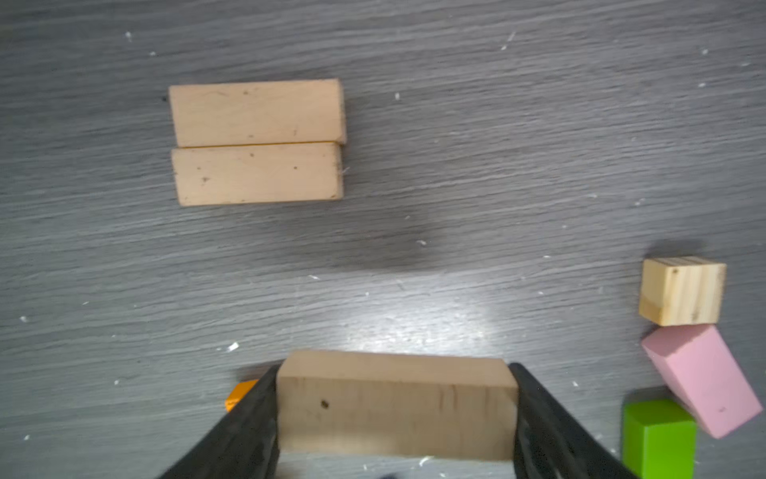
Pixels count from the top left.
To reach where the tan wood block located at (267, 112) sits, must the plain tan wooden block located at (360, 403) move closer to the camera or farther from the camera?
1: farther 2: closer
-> 1
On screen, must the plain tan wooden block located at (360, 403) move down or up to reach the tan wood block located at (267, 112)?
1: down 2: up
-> 2
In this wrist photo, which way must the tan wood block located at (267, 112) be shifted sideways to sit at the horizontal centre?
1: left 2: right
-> 2
